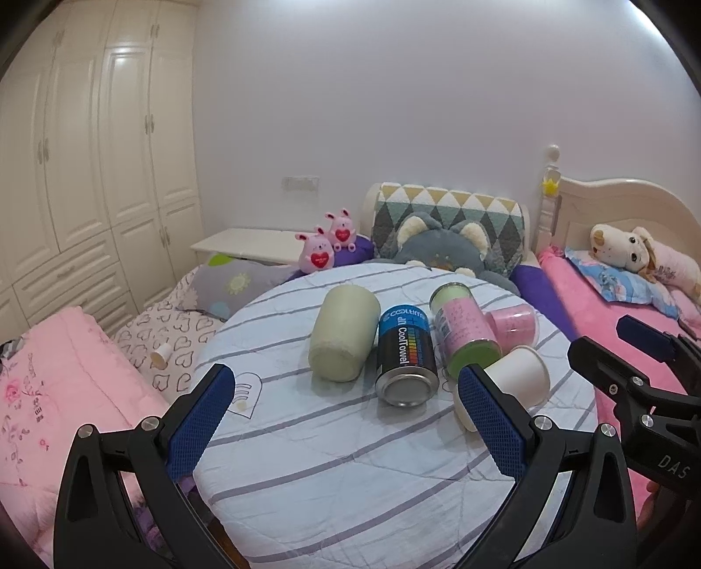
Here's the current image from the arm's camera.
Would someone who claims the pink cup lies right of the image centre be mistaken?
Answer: no
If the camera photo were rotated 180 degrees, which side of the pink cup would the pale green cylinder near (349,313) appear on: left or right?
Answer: right
